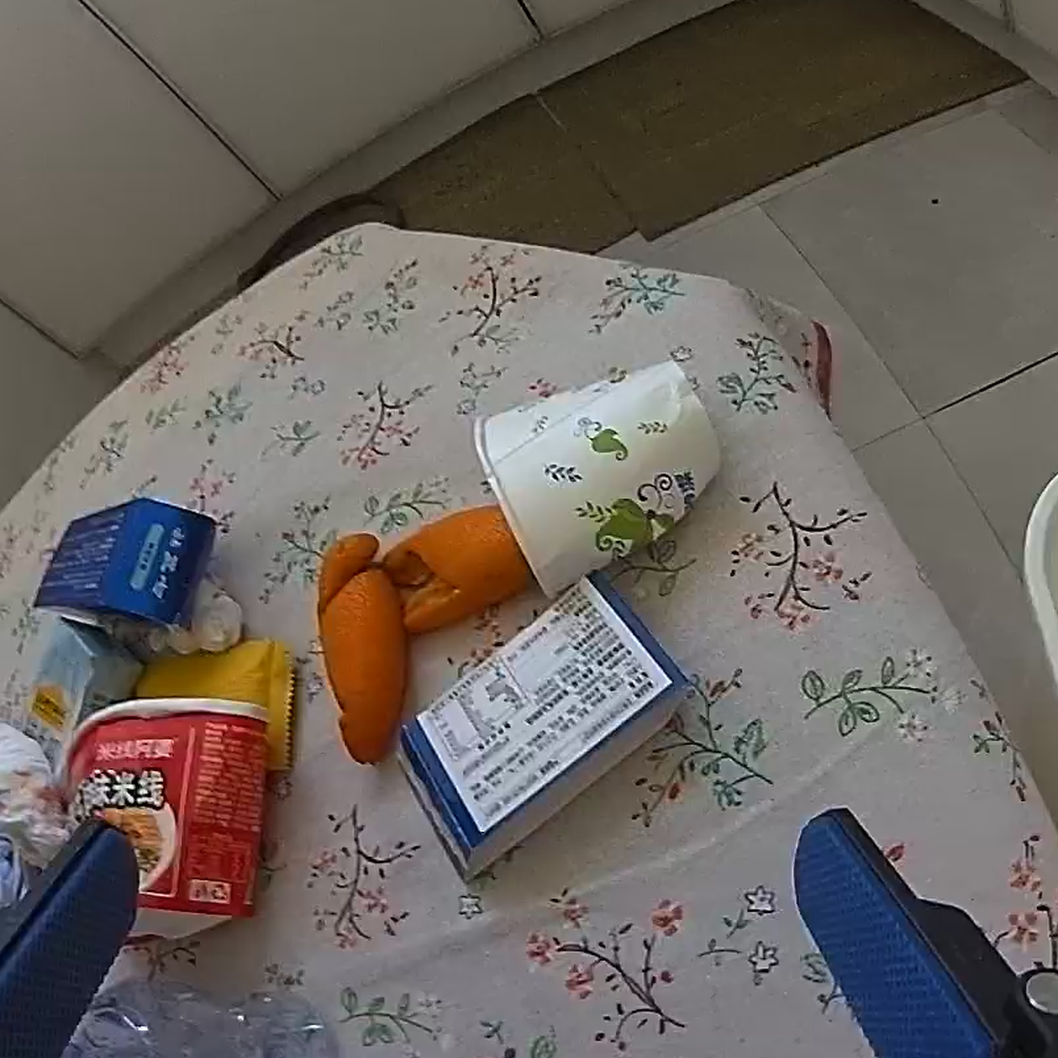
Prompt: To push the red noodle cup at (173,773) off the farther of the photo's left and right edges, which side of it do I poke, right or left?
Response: left

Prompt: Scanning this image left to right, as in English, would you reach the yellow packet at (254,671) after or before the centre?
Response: before

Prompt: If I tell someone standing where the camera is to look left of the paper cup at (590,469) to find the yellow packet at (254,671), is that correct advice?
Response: yes

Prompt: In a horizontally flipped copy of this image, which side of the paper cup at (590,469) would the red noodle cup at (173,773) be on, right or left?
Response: right

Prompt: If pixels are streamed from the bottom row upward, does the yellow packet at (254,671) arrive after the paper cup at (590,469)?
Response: no

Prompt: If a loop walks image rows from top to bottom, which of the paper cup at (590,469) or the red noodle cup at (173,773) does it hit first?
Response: the paper cup

